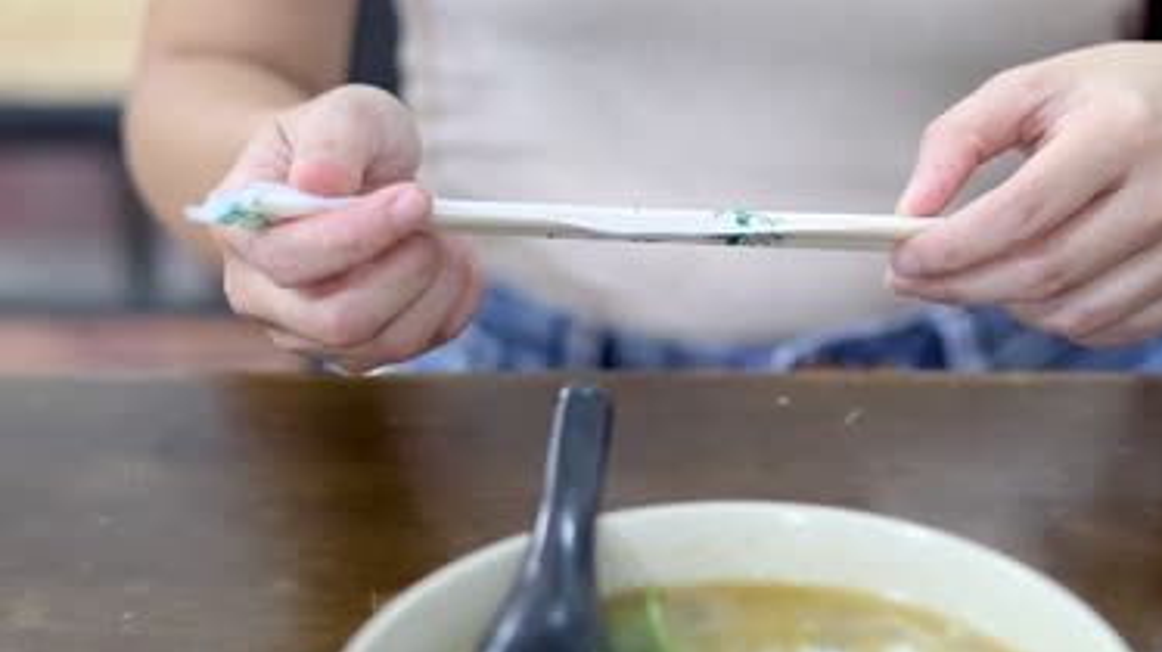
The camera is separated from the chopsticks by 85cm.
In the comparison between pixel (1120,501) and pixel (821,38), the closer to the camera is pixel (1120,501).
Of pixel (60,501) and pixel (852,141), the lower depth value goes to pixel (60,501).
The 3D distance between the chopsticks located at (591,221) and pixel (60,501) comes to 18cm.
The distance of pixel (821,38) from pixel (852,141) is about 4cm.
